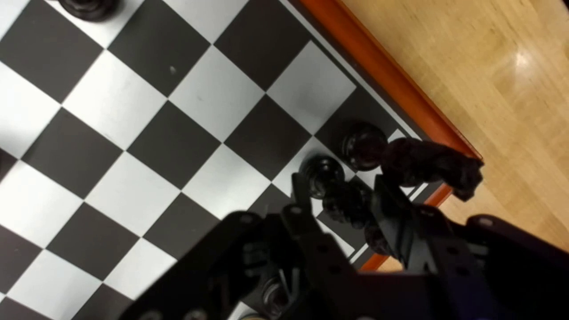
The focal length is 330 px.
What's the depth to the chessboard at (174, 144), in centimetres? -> 19.0 cm
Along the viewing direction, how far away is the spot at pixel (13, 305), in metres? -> 0.201 m
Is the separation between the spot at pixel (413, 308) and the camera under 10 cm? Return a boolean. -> true
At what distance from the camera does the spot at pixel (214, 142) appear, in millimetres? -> 193 mm
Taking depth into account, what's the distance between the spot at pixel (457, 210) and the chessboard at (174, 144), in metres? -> 0.218 m
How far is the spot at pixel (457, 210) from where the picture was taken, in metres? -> 0.258 m
